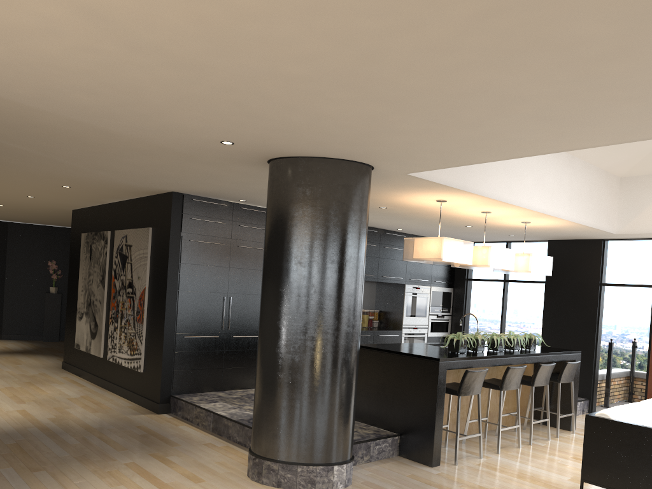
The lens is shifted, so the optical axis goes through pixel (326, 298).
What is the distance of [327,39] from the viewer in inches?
95.1

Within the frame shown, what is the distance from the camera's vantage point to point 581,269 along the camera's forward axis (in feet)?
29.4

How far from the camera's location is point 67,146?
4816 millimetres

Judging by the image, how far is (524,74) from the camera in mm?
2649

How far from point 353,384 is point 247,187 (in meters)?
2.69

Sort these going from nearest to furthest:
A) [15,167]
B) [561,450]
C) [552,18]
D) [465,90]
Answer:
[552,18]
[465,90]
[15,167]
[561,450]

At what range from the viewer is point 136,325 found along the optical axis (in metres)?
7.40

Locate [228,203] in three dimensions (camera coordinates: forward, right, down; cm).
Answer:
(736, -128, -124)

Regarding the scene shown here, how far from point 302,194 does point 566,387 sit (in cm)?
492

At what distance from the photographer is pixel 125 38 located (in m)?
2.54

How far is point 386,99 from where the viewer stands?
10.2 feet

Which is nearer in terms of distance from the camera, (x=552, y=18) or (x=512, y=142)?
(x=552, y=18)

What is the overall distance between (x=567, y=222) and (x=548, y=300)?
2384mm

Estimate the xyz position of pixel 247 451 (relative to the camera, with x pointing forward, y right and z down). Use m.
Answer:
(5.61, -0.79, 1.53)

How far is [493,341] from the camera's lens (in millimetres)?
6630

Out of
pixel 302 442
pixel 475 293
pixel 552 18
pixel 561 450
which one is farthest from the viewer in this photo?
pixel 475 293

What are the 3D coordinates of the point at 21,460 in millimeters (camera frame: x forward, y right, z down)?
(4895, -2648, 1413)

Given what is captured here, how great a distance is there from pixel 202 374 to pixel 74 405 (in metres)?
1.61

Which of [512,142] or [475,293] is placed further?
[475,293]

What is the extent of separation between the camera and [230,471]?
497 centimetres

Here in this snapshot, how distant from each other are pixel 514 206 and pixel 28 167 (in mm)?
5271

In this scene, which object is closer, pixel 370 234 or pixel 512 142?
pixel 512 142

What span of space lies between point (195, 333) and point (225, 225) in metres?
1.46
